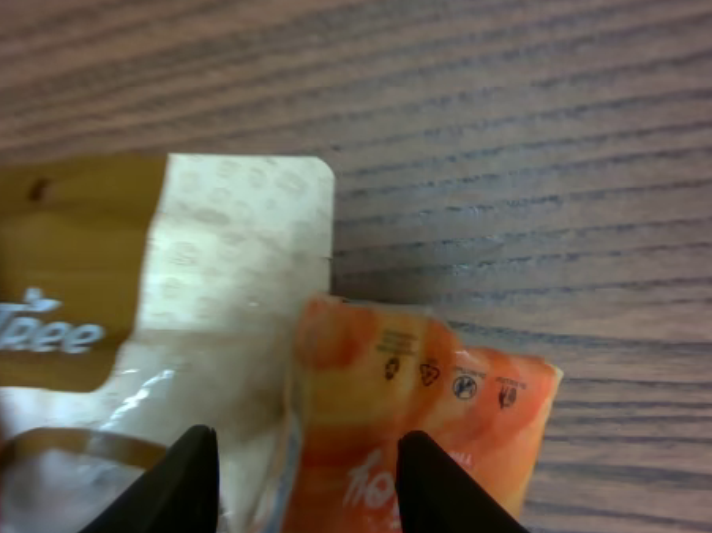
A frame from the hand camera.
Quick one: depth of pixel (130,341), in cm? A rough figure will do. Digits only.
11
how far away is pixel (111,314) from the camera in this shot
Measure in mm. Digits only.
116
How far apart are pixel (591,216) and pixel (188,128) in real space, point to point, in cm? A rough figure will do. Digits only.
11
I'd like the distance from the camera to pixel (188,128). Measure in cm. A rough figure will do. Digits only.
14
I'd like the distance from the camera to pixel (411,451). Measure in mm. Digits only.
85
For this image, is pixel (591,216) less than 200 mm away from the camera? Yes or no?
yes
